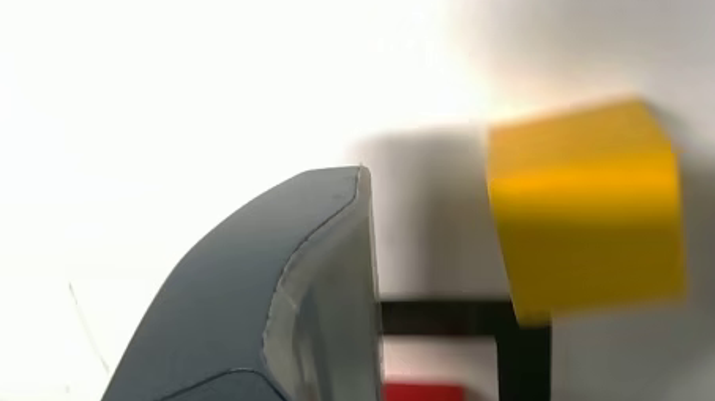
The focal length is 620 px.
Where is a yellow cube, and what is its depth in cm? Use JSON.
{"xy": [586, 207], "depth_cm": 13.8}
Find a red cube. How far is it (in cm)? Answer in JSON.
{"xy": [423, 397], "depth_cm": 22.8}
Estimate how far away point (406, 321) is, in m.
0.213
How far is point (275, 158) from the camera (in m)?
0.192
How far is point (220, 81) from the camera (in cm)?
18.4
